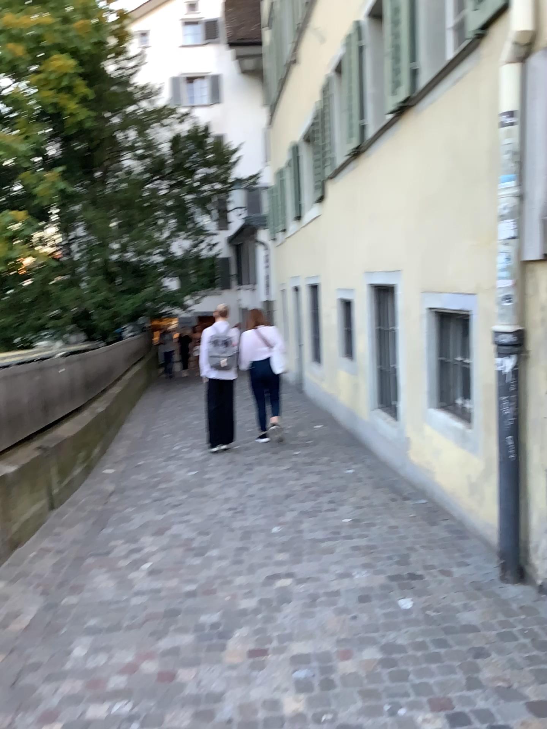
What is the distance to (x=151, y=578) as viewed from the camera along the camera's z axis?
367 cm

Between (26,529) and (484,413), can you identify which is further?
(26,529)

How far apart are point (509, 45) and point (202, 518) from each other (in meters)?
3.71

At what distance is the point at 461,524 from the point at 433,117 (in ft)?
9.42

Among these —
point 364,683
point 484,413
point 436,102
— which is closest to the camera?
point 364,683

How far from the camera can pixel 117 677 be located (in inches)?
105

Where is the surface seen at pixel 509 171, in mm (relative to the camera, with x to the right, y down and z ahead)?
(1215, -950, 3100)

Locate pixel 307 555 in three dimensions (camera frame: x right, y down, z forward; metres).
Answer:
(0.22, 1.26, 3.85)

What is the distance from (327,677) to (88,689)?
102 cm

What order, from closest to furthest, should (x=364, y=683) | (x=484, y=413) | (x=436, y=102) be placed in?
1. (x=364, y=683)
2. (x=484, y=413)
3. (x=436, y=102)

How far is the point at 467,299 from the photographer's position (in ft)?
12.8

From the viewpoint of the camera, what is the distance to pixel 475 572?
3416mm

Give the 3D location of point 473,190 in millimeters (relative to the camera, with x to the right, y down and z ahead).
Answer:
(1224, -1011, 3697)

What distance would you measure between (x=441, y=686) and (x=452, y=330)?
8.29 ft

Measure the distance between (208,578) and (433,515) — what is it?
5.69ft

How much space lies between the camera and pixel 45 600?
11.3 ft

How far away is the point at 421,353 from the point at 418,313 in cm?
32

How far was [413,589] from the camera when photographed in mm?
3252

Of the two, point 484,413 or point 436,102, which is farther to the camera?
point 436,102

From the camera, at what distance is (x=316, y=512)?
4668 mm

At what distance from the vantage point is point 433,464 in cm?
471

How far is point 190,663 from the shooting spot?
2.72 m
